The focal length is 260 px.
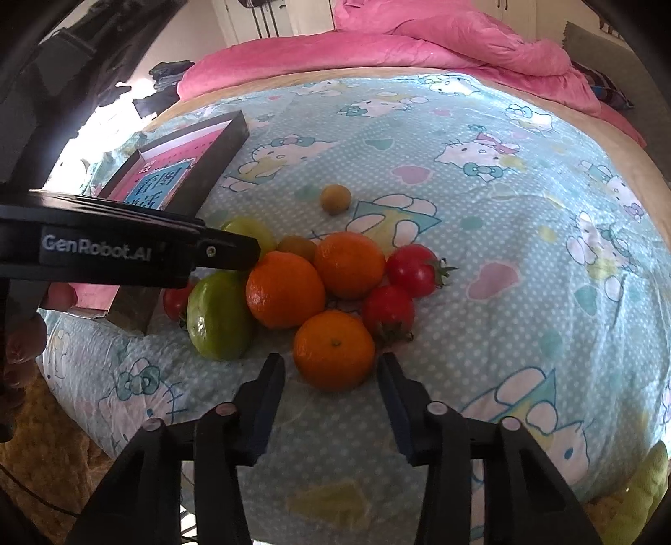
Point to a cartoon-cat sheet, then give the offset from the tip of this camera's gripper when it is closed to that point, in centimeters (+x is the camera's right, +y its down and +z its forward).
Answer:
[482, 209], offset (11.4, -10.1, 3.8)

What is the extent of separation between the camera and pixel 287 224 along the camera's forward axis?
188mm

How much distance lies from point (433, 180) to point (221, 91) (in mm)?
708

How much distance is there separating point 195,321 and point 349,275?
88mm

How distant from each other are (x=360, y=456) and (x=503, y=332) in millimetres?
96

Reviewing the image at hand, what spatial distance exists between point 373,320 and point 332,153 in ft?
0.598

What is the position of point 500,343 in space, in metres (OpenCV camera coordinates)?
(0.087, 0.026, 0.111)

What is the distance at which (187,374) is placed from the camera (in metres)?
0.136

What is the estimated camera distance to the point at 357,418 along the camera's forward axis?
110 mm

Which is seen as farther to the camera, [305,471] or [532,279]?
[532,279]

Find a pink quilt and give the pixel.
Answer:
(440, 45)

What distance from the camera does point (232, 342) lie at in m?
0.128

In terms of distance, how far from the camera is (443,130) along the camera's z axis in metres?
0.233

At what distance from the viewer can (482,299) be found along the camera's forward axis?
0.426 feet

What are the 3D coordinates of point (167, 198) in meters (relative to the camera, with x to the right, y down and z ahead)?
(-0.180, -0.104, 0.226)

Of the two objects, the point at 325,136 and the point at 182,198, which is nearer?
the point at 182,198

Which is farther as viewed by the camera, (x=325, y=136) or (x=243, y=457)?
(x=325, y=136)

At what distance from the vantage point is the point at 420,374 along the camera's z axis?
11.5 centimetres

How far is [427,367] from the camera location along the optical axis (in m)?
0.117
